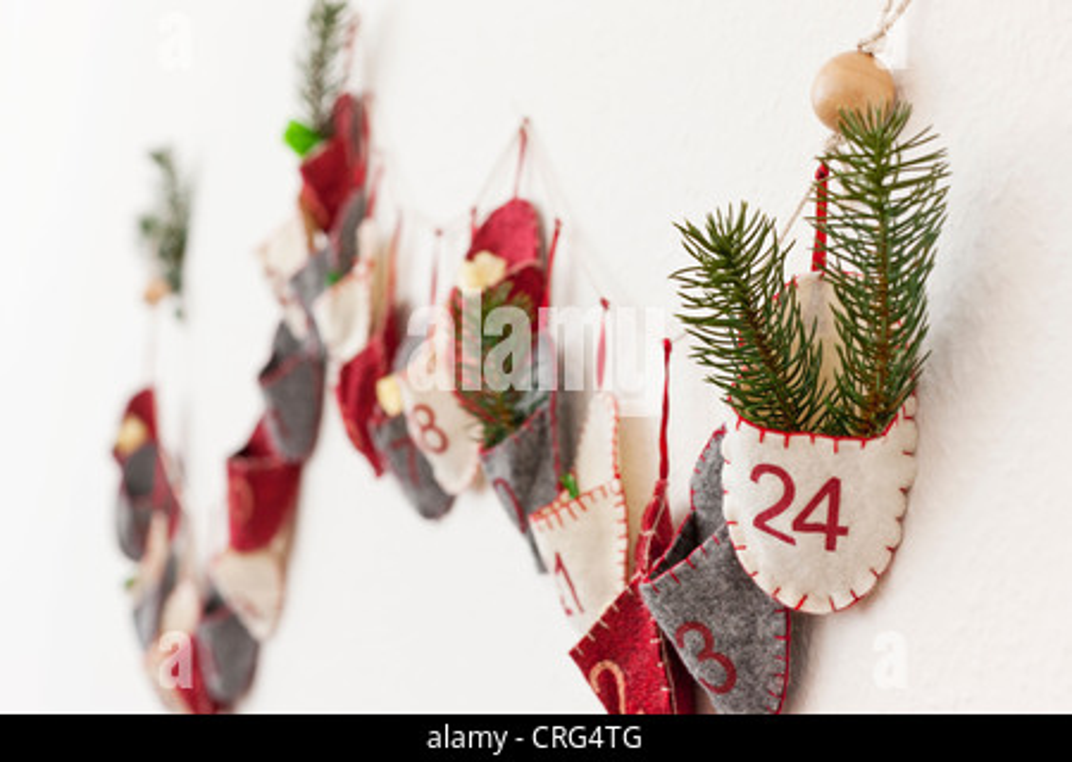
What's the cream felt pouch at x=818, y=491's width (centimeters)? 5.5 cm
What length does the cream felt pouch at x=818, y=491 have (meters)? 0.103 m
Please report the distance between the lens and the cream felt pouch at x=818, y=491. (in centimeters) 48.8 cm
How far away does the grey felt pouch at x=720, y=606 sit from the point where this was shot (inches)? 20.8 in
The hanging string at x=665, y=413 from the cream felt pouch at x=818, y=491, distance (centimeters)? 9.9 cm
